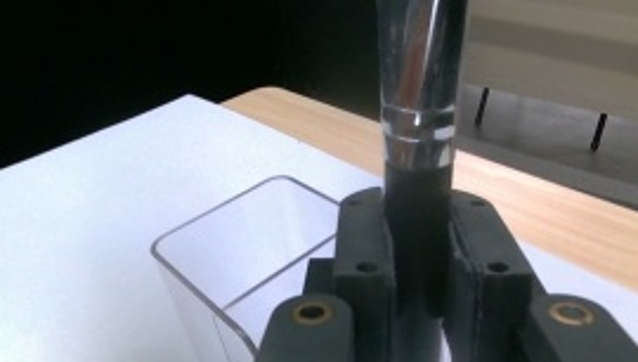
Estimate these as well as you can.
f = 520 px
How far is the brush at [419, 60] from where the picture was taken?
The camera sees the brush at [419, 60] at a depth of 0.070m.
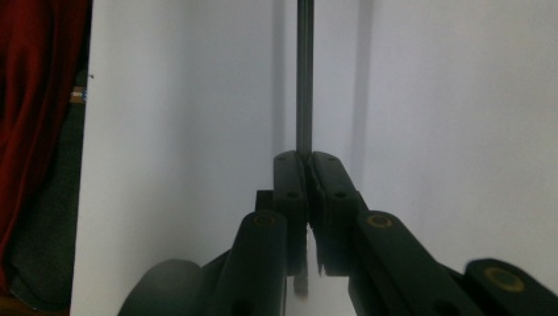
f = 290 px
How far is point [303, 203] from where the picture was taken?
The camera sees point [303, 203] at a depth of 0.076m.
